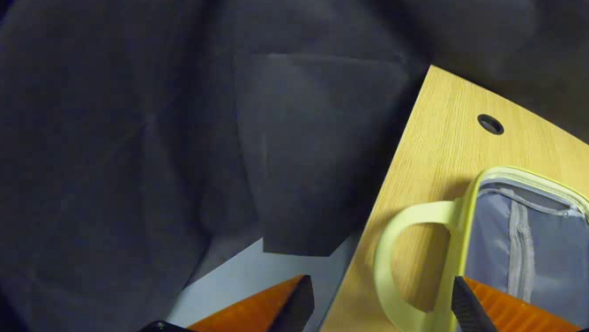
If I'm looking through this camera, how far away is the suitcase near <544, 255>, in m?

The depth is 0.202 m.

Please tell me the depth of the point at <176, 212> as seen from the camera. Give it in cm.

67.2 cm, roughly.

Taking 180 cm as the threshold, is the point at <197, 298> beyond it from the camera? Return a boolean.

false

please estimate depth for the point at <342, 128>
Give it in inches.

Close to 25.6 in.

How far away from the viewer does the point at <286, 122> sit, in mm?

Roughly 654 mm.

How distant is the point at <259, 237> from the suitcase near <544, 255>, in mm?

Approximately 1000 mm.

